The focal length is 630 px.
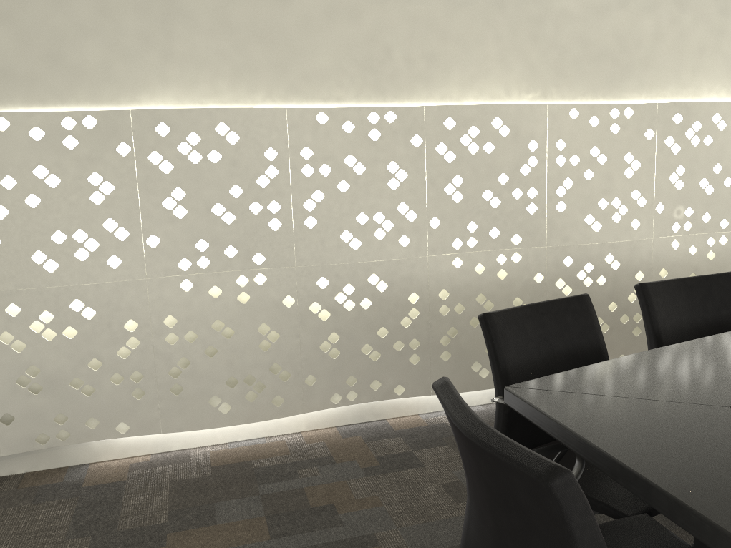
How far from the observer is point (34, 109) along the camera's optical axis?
2.38m

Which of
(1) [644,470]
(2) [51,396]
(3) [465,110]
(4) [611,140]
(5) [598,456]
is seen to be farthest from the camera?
(4) [611,140]

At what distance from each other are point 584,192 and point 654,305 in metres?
1.10

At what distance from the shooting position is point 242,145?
253cm

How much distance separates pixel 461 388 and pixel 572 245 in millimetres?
857

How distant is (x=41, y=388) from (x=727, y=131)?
3.36 meters

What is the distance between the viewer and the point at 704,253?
3.26 metres

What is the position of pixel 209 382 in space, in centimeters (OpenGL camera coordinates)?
(-65, -45, -264)

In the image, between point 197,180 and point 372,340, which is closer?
point 197,180

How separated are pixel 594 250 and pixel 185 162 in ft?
6.27

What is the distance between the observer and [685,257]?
10.6ft

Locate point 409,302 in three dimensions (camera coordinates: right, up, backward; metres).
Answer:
(0.20, -0.13, -2.83)

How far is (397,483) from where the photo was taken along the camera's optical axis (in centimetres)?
235

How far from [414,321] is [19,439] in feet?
5.48

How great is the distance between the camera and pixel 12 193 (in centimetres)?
234

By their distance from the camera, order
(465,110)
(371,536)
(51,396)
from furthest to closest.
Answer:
(465,110) → (51,396) → (371,536)

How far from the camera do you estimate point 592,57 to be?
9.76ft

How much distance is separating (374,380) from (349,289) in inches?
17.7

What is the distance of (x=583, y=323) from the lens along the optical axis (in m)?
1.86

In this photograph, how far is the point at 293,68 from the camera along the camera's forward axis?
8.57 ft

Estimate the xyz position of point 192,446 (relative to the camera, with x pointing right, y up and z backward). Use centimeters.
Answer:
(-74, -74, -273)

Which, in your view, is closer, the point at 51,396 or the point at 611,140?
the point at 51,396
